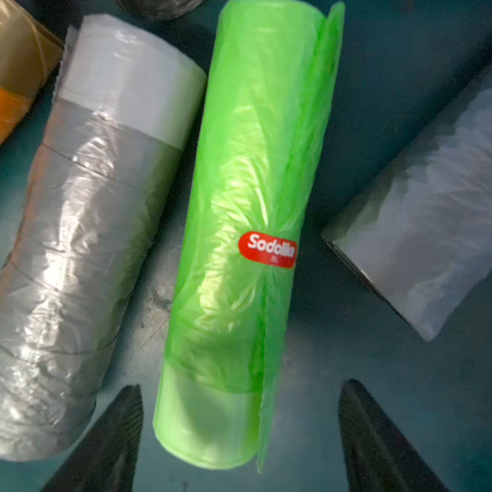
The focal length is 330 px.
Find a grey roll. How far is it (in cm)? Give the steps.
Position in the image: (128, 84)
Opposite edges: (20, 460), (145, 31)
Size in pixels = sqrt((145 - 20)^2 + (460 - 31)^2) = 447 px
Real size: about 14.3 cm
Distance = focal length * real size / size in pixels = 330 * 14.3 / 447 = 10.6 cm
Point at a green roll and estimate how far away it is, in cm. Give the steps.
Position in the image: (276, 46)
Opposite edges: (187, 220), (298, 240)
Size in pixels = sqrt((298 - 187)^2 + (240 - 220)^2) = 113 px
Real size: about 3.9 cm
Distance = focal length * real size / size in pixels = 330 * 3.9 / 113 = 11.4 cm
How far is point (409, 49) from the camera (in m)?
0.142
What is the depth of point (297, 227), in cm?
11.4
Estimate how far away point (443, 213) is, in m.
0.110
